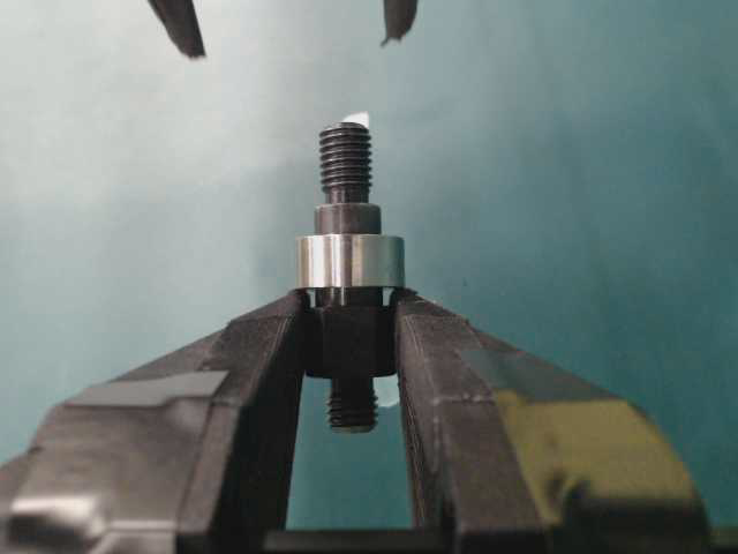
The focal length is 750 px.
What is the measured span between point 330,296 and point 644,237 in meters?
0.125

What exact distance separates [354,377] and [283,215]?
0.114 m

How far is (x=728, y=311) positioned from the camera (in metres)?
0.220

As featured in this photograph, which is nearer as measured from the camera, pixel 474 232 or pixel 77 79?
pixel 474 232

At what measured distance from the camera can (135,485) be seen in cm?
6.1

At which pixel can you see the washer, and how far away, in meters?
(348,261), 0.153 meters

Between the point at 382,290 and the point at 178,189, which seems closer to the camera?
the point at 382,290

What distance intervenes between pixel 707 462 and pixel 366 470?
92 mm

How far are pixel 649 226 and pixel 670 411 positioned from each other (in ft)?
0.196

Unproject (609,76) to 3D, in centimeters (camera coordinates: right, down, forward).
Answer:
(8.6, -7.4, 26.3)

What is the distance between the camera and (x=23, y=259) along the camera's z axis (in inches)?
10.19

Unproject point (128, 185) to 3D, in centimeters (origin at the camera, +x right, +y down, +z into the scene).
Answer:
(-8.4, -3.7, 26.8)

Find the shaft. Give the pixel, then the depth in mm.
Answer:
[346, 163], 157 mm

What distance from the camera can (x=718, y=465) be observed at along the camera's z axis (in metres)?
0.200

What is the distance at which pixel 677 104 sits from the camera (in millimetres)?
254

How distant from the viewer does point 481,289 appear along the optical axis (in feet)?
0.763

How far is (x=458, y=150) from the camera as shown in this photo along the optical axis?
10.11 inches

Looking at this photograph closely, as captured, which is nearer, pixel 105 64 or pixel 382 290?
pixel 382 290

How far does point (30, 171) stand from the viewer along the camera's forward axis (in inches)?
10.88
